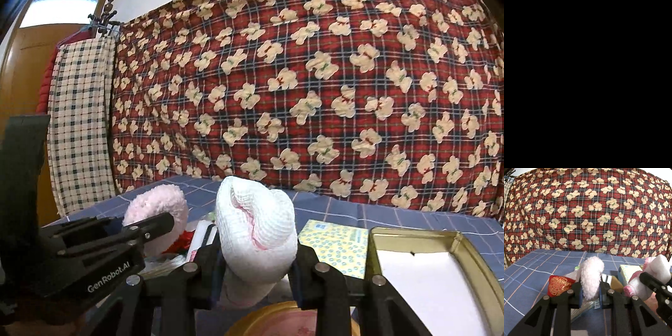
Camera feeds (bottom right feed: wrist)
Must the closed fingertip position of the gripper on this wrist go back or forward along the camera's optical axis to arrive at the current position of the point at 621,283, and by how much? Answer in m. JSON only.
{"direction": "forward", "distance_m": 0.091}

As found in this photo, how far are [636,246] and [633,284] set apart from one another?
1.612ft

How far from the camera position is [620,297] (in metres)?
0.064

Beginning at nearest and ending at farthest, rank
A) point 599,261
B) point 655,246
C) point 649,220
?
1. point 599,261
2. point 649,220
3. point 655,246

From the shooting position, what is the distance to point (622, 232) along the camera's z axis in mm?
458

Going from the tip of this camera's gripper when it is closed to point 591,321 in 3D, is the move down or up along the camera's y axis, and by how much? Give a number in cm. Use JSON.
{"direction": "down", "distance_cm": 10.5}

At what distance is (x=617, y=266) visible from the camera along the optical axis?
1.227ft

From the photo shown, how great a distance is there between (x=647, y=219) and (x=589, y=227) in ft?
1.402

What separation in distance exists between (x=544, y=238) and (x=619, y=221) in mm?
509

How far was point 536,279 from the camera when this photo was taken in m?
0.223

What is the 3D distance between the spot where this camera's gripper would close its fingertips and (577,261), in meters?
0.266

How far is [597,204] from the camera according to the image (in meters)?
0.396

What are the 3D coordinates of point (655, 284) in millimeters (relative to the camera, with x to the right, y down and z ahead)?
(95, 44, 73)

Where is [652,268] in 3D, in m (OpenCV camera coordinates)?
(0.097, 0.023, 0.088)

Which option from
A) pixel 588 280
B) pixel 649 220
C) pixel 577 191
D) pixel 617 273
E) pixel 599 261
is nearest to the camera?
pixel 588 280

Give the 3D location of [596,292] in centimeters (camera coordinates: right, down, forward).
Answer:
(0.9, 4.5, 8.1)

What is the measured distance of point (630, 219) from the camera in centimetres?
42.3

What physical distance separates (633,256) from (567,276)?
0.507 m

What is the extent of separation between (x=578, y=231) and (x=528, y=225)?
1.398 ft

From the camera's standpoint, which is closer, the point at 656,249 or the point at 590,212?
the point at 590,212

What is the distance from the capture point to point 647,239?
0.474 meters

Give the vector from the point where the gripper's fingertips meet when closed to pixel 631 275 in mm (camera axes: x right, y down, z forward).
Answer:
(128, 29, 80)

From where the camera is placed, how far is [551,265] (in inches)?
12.89

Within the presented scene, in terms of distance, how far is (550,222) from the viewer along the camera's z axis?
1.437 ft

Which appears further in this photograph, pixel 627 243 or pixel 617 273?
pixel 627 243

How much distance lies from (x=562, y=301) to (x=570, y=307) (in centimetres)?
1.1

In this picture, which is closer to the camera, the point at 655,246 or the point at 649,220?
the point at 649,220
